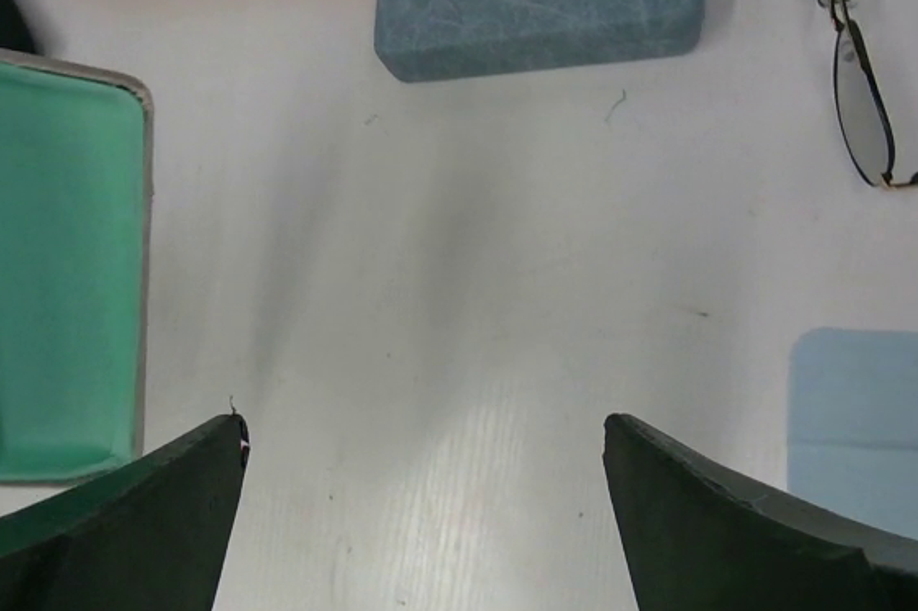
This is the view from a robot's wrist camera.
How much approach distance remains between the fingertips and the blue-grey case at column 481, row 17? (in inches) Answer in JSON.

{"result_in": 9.5}

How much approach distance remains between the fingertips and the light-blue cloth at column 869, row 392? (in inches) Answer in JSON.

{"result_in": 2.9}

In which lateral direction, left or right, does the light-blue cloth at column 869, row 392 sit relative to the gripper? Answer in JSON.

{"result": "right"}

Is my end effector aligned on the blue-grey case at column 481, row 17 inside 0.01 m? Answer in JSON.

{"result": false}

